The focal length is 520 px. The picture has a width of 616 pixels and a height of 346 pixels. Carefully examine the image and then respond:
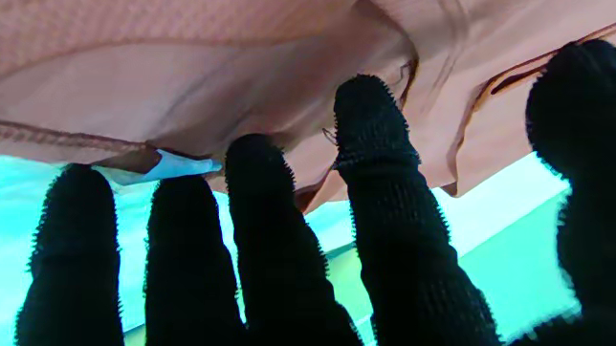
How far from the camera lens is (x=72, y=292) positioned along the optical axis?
0.331ft

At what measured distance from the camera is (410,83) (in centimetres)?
15.1

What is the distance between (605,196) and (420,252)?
4.2 centimetres

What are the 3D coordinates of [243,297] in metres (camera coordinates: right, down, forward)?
(-0.014, 0.026, 0.117)

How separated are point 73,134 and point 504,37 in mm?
118

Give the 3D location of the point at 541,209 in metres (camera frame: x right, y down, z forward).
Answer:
(0.158, 0.024, 0.360)

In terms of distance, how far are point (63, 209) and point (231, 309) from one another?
0.04 metres

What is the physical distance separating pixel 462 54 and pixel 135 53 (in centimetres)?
9.1

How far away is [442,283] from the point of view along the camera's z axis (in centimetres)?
10.1

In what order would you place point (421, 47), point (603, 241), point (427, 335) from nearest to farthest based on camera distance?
point (603, 241) → point (427, 335) → point (421, 47)

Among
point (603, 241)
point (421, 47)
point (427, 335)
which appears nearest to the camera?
point (603, 241)

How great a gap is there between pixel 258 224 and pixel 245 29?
44mm

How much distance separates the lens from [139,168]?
0.14 meters

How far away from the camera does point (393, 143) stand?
0.12 metres

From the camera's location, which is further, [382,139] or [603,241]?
[382,139]

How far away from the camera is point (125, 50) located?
10.1 cm

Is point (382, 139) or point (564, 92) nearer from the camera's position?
point (564, 92)

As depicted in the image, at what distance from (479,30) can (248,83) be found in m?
0.06

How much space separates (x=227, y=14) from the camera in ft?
0.33

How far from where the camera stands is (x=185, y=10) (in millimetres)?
96

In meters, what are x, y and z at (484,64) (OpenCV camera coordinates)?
(0.055, -0.034, 0.161)

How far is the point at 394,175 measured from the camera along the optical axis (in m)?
0.11
